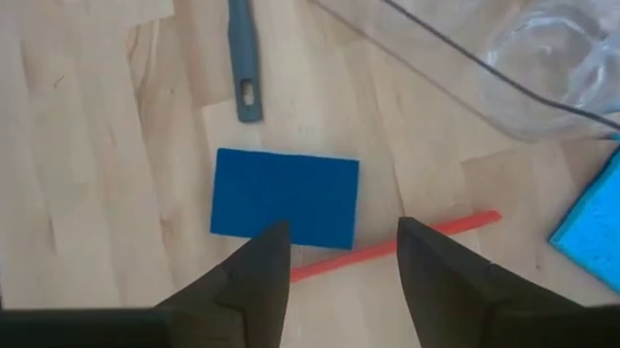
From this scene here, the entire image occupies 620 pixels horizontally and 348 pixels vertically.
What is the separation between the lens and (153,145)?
11.33 inches

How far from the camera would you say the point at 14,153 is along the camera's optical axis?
0.30 m

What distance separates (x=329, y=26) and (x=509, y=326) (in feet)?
0.84

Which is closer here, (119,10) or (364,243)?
(364,243)

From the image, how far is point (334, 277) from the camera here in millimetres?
267

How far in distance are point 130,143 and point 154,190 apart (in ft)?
0.14

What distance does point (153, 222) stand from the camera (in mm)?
286

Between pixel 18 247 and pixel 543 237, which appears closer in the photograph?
pixel 543 237

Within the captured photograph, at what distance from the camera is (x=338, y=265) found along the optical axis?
254mm

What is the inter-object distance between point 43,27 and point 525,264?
0.42 metres

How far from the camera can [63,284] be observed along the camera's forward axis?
0.29 m

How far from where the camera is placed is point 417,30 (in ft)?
0.87

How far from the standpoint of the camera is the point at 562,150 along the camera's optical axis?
25.0 centimetres

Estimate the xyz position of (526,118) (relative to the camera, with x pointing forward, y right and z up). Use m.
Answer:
(0.254, 0.153, 0.039)

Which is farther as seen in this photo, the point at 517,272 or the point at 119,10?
the point at 119,10

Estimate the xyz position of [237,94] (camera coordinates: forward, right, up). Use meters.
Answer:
(0.277, -0.055, 0.060)

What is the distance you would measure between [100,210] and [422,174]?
253mm
